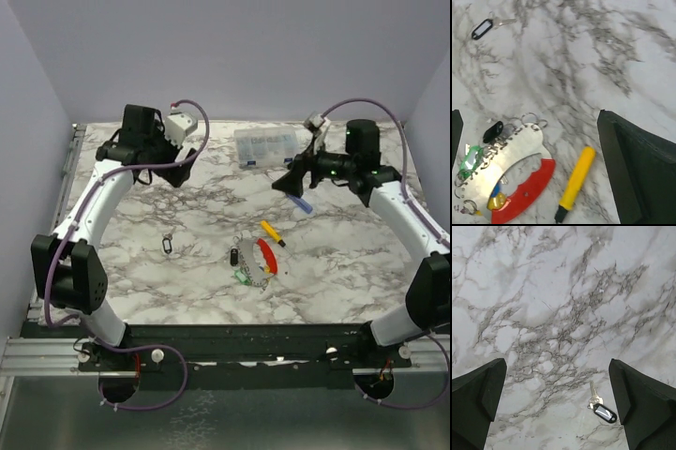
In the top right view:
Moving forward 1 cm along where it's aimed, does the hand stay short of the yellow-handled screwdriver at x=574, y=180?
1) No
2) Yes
2) Yes
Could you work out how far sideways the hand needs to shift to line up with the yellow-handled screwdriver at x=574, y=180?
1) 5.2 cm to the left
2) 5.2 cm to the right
2) 5.2 cm to the right
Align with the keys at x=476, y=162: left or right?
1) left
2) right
1) left
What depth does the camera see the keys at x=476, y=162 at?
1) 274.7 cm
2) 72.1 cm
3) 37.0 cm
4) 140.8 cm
3) 37.0 cm
